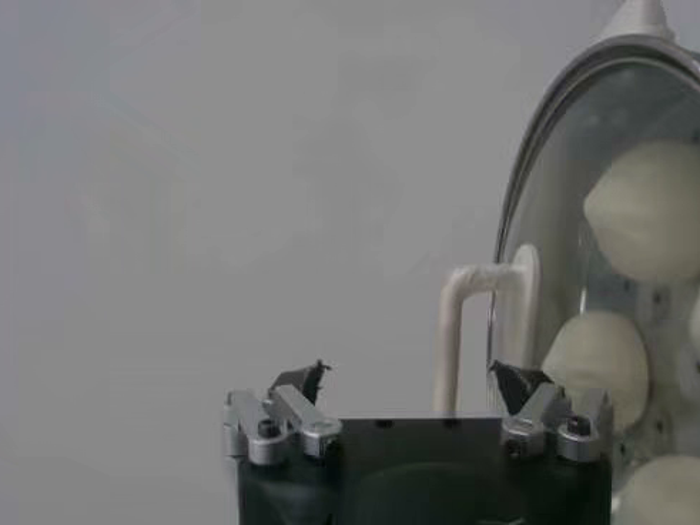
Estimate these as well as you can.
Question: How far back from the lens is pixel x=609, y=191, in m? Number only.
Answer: 0.239

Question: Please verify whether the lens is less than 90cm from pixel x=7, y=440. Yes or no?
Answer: Yes.

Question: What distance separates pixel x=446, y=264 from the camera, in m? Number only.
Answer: 0.536

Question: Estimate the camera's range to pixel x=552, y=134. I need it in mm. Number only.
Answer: 234

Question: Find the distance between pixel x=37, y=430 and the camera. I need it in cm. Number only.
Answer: 49.7

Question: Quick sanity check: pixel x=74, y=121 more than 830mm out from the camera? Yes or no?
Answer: No.

